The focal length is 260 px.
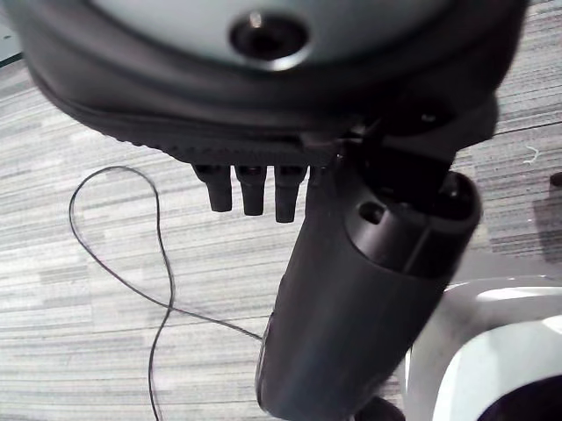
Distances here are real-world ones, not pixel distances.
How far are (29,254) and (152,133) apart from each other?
99.3 cm

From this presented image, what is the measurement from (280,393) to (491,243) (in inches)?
22.93

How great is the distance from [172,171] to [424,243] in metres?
0.705

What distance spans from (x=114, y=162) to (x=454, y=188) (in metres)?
0.831

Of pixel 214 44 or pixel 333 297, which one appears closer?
pixel 214 44

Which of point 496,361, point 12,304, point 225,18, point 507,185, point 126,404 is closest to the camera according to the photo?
point 225,18

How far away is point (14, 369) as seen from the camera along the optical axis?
0.731 metres

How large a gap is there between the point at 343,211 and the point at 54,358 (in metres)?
0.970

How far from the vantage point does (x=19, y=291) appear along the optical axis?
2.468ft

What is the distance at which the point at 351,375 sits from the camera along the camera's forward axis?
9.7 centimetres

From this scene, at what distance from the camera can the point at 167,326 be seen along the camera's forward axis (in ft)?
2.127

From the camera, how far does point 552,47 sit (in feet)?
1.724

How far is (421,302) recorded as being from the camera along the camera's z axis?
78mm

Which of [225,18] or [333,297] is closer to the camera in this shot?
[225,18]

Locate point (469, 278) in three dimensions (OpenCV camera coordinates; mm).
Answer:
(85, 27, 119)

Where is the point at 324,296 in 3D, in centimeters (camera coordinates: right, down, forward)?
(1.4, 2.5, 8.7)

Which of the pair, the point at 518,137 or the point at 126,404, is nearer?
the point at 518,137

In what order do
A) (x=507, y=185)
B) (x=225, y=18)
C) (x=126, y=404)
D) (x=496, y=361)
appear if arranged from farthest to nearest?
(x=126, y=404), (x=507, y=185), (x=496, y=361), (x=225, y=18)

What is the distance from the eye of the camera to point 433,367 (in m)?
0.105

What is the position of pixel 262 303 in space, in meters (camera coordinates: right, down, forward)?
(-0.043, 0.193, 0.605)

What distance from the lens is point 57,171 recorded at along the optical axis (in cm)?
75.8

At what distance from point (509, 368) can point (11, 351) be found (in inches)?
44.05

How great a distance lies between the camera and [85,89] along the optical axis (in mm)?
53
